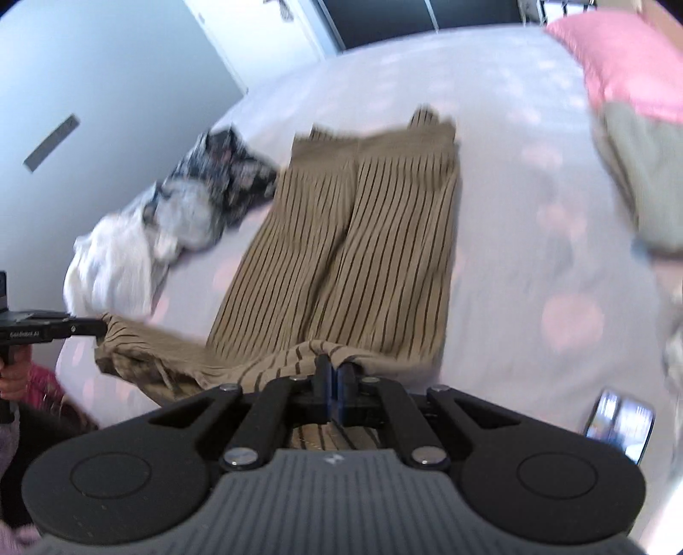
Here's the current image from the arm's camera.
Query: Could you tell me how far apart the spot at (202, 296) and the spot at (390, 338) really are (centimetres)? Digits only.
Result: 32.1
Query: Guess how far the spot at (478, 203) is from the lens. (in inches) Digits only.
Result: 14.8
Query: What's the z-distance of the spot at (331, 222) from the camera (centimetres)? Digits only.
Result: 40.1
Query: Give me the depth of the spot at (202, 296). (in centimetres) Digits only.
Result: 47.1
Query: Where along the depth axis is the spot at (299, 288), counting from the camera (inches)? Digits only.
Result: 14.2
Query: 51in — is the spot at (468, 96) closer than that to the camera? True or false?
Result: True
